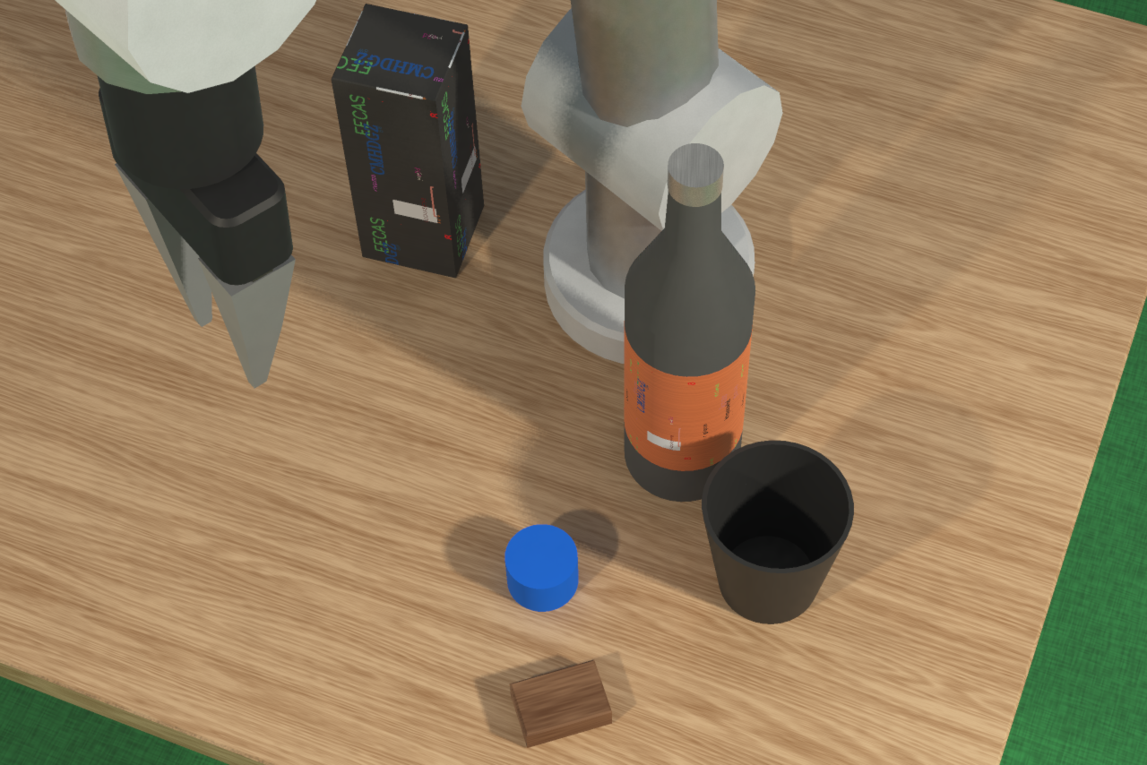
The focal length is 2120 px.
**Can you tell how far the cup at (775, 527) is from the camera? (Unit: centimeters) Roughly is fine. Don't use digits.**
one hundred thirty-four centimetres

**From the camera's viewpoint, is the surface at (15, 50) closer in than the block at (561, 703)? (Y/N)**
N

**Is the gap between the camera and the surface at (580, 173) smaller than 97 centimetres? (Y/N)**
N

